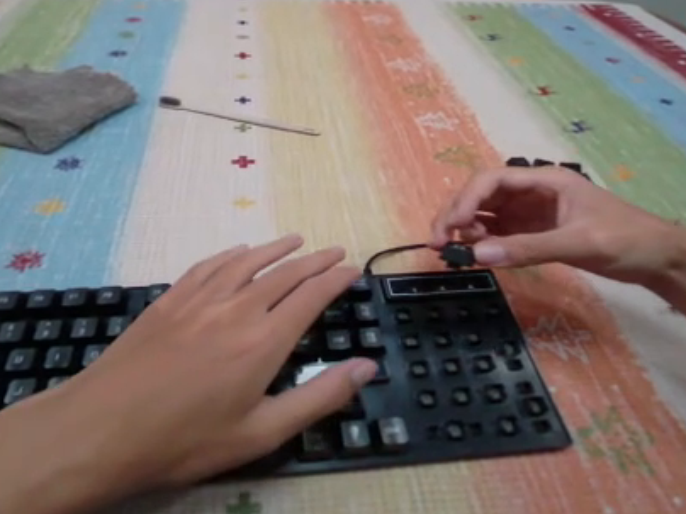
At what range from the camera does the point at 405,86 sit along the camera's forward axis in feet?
1.826

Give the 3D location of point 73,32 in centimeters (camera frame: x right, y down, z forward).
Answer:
(-34.0, -36.4, 56.9)

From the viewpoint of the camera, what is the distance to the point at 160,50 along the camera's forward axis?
55.3 cm

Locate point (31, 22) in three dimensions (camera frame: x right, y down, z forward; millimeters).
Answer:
(-406, -391, 576)

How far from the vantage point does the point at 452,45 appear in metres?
0.632

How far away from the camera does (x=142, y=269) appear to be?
0.371 metres

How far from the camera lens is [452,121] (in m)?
0.520

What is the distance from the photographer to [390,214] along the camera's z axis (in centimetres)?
42.8

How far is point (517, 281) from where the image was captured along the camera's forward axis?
15.95 inches

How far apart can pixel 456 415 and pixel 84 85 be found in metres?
0.459

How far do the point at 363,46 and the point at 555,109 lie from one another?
25.1 centimetres

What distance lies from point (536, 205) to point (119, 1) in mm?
699

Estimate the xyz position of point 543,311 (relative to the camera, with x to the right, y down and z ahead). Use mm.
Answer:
(131, 42, 391)

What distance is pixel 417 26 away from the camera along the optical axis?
65.7 centimetres

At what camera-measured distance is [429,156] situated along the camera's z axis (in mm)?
479
